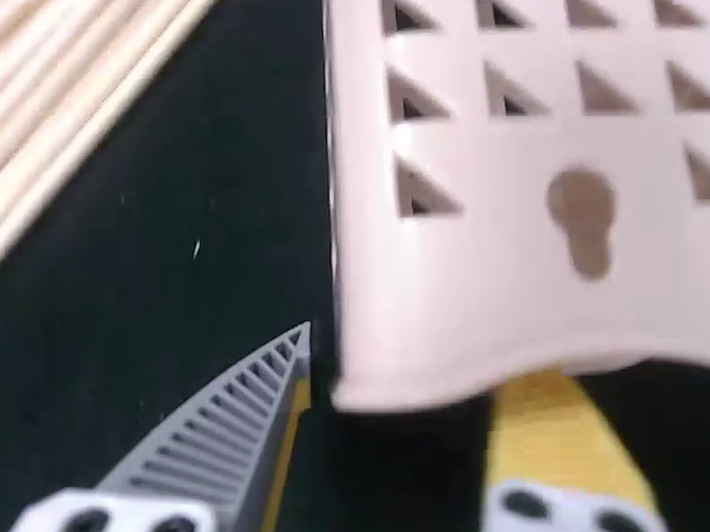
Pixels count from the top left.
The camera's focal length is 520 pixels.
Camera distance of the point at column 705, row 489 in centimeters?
Looks like 15.1cm.
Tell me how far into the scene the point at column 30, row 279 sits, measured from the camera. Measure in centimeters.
Approximately 16.1cm.
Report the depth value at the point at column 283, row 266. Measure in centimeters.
About 16.7cm.
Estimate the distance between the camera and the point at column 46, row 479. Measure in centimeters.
14.6cm from the camera.
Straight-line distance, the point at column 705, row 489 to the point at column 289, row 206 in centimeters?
Estimated: 15.1cm.
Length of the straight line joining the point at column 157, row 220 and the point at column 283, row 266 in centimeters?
They're about 4.3cm apart.
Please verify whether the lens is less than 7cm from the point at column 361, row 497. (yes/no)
No.
